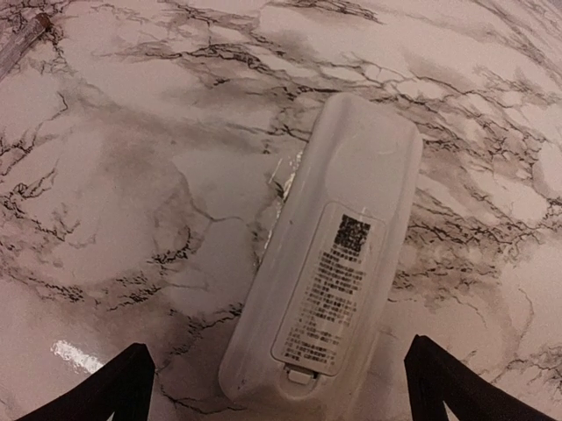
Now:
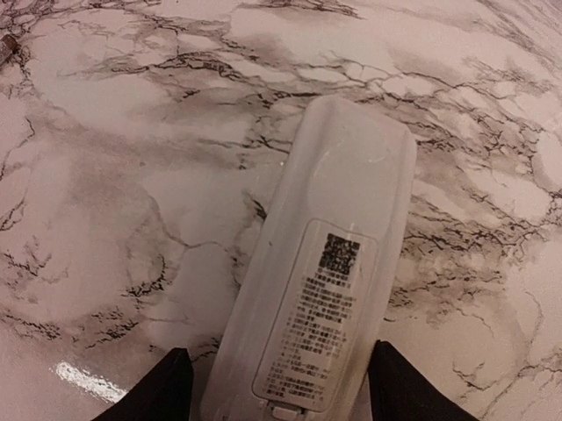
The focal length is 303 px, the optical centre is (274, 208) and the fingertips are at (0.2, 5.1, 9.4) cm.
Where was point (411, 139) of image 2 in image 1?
[418, 137]
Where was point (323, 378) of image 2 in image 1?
[335, 344]
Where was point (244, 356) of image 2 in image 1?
[265, 321]
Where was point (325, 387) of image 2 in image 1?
[336, 352]
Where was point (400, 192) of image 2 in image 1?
[407, 182]
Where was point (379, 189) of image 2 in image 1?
[390, 177]
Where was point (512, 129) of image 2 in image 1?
[515, 136]
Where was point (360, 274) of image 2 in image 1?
[370, 251]
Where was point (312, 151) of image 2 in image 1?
[329, 141]
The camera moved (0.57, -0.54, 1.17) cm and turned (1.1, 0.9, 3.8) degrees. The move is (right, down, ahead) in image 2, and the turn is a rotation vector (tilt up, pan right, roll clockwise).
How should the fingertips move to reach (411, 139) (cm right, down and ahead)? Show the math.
Same point in image 1: (418, 137)
Lens distortion: too large to triangulate
Estimated depth ≈ 10.8 cm
Right of the camera ≈ 5.3 cm
Down from the camera ≈ -2.7 cm
From the fingertips = (right, down, depth) - fingertips = (5.3, -2.7, 10.8) - (0.2, 5.1, 9.4) = (5.1, -7.8, 1.4) cm
If I closed now, would that point be between the fingertips? no
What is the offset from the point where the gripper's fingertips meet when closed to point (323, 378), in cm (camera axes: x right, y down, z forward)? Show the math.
Same point in image 1: (335, 344)
Lens distortion: too large to triangulate
Estimated depth ≈ 7.9 cm
Right of the camera ≈ 1.4 cm
Down from the camera ≈ 5.0 cm
From the fingertips = (right, down, depth) - fingertips = (1.4, 5.0, 7.9) - (0.2, 5.1, 9.4) = (1.2, -0.1, -1.5) cm
If I closed now, would that point be between the fingertips? yes
